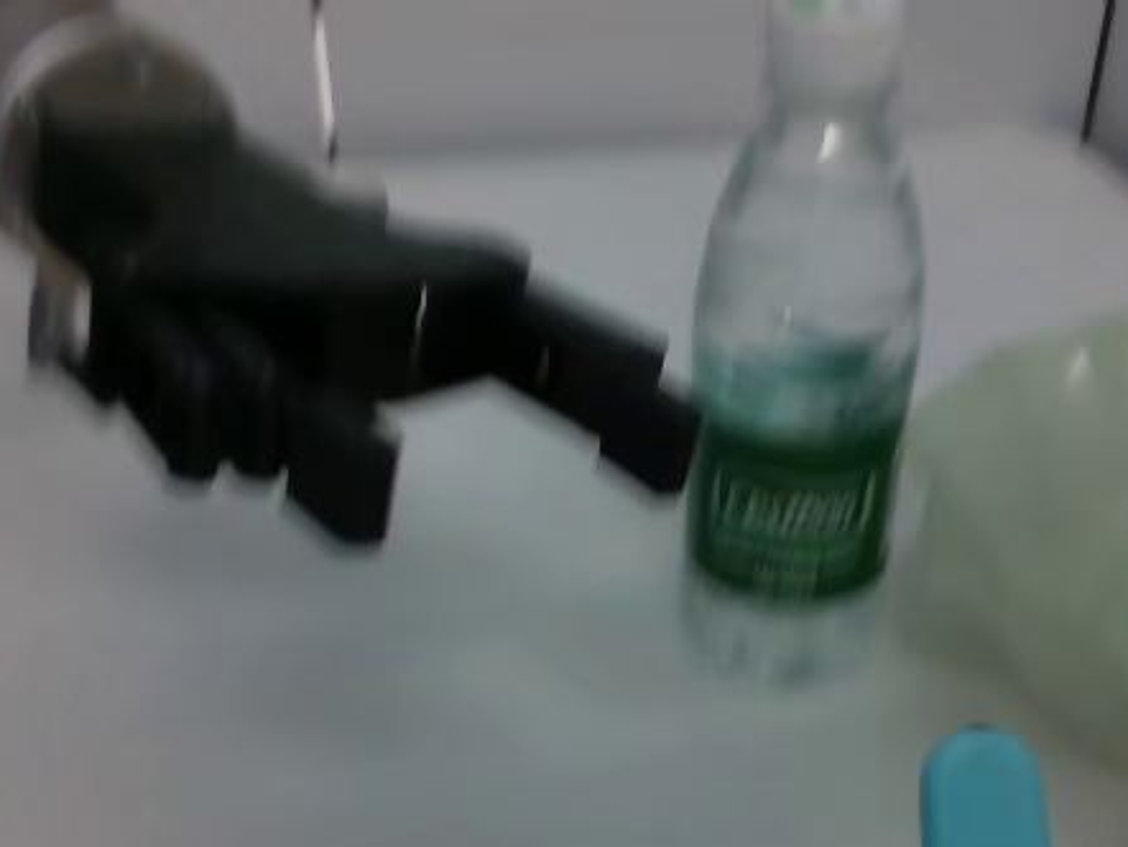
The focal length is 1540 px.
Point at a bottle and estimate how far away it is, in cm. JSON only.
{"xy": [815, 261], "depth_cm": 37.7}
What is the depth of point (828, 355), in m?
0.39
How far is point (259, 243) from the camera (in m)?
0.33
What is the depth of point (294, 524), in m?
0.51
